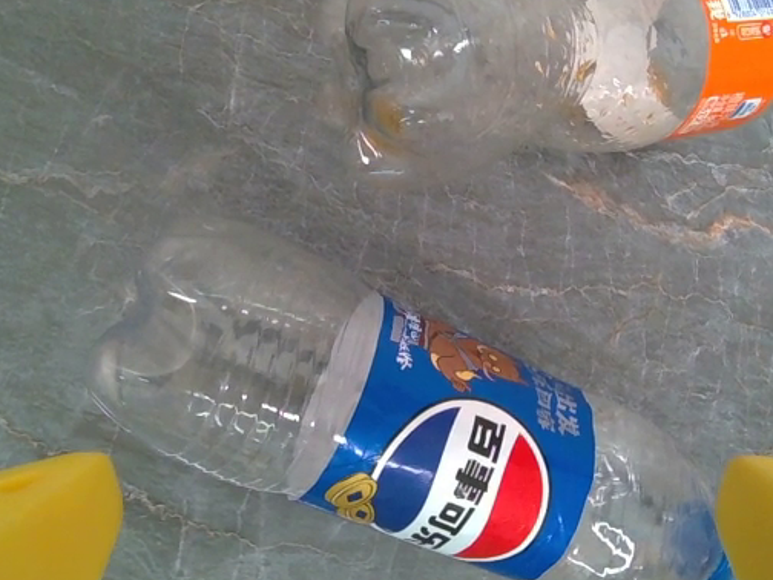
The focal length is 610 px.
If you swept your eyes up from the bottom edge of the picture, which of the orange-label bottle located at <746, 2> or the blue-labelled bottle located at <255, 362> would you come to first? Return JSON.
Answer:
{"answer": "the blue-labelled bottle"}
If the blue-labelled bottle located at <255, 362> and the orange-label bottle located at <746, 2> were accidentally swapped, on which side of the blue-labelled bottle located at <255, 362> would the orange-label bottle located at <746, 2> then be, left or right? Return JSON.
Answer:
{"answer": "left"}
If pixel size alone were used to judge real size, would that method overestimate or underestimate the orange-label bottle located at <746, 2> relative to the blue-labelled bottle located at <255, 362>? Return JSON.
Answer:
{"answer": "underestimate"}
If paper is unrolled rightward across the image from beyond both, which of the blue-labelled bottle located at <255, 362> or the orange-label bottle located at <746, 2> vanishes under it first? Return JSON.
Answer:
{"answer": "the blue-labelled bottle"}
